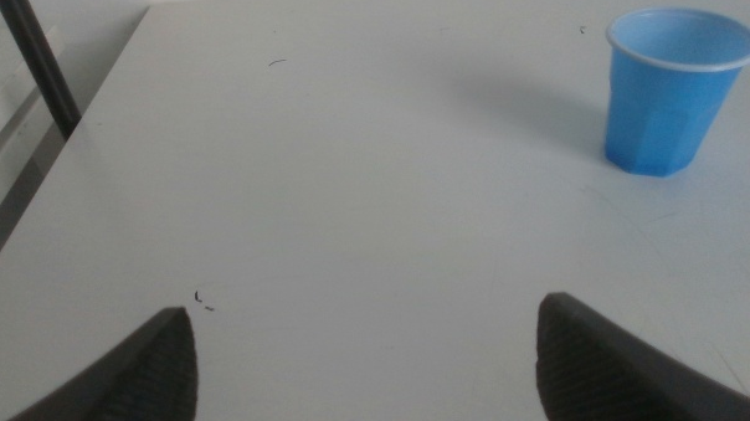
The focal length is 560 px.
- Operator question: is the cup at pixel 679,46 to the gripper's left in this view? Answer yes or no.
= no
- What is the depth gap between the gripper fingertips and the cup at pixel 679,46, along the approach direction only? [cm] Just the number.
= 23.2
